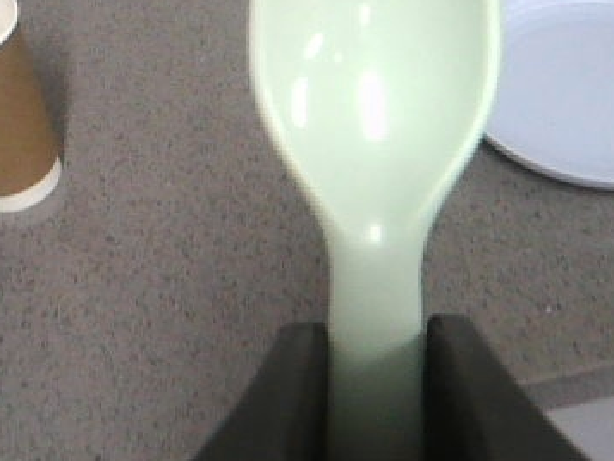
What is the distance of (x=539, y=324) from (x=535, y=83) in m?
0.19

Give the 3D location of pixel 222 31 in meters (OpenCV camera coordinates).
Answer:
(-0.067, -0.157, 0.671)

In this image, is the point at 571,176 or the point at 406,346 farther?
the point at 571,176

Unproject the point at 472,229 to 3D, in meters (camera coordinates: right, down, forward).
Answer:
(0.103, 0.000, 0.525)

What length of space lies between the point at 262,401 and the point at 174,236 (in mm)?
456

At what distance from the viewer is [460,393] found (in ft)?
0.31

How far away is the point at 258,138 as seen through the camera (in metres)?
0.59

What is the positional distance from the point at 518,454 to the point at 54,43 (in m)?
0.66

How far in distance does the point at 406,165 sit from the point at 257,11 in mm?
35

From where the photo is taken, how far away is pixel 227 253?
532 mm

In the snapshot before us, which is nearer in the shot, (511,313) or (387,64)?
(387,64)

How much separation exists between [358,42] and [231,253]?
0.41 meters

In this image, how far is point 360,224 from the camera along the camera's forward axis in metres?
0.12

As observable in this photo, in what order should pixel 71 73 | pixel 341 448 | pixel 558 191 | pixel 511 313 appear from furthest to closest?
pixel 71 73
pixel 558 191
pixel 511 313
pixel 341 448

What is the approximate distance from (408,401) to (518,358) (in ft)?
1.21

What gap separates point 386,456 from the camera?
0.12 meters

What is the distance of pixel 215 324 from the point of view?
50.1 centimetres

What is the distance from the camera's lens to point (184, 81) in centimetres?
63.7

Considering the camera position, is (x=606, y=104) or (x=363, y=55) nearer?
(x=363, y=55)

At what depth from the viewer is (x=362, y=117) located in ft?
0.43

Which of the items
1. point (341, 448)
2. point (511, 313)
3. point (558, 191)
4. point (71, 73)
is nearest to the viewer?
point (341, 448)

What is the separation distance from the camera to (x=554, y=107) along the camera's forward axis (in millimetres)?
572

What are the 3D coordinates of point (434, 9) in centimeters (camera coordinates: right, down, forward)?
(2.0, -3.5, 13.3)
